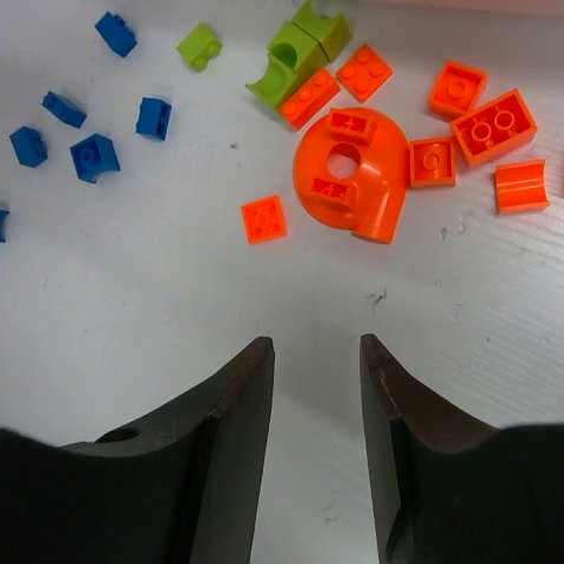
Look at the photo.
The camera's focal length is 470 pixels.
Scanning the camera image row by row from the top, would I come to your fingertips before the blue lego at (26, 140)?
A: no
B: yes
A

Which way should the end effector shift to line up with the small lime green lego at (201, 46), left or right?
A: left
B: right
A

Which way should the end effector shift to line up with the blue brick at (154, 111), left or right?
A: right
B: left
B

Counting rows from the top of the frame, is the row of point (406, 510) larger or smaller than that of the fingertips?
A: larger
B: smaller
A

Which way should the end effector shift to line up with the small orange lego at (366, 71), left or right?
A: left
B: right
B

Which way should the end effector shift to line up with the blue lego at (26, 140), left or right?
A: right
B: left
B

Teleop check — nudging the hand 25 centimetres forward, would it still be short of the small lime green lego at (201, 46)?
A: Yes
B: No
B

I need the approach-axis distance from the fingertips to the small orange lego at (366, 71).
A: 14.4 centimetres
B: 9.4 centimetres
B

